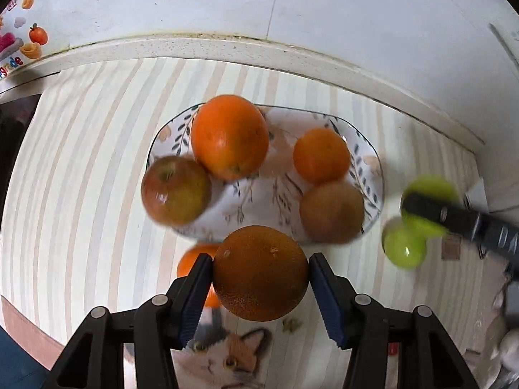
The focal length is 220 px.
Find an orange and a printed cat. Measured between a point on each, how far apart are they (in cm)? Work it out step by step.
Orange: pixel (229, 135), depth ≈ 17.7 cm
Printed cat: pixel (219, 359), depth ≈ 20.3 cm
Difference across the image ≈ 24.1 cm
Depth difference = 20.3 − 17.7 = 2.6 cm
Total distance = √(difference across the image² + depth difference²) = √(24.1² + 2.6²) = 24.2 cm
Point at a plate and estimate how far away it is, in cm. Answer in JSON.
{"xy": [267, 198], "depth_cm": 24.4}
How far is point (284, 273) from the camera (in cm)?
9.9
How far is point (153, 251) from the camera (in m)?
0.22
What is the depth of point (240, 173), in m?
0.20
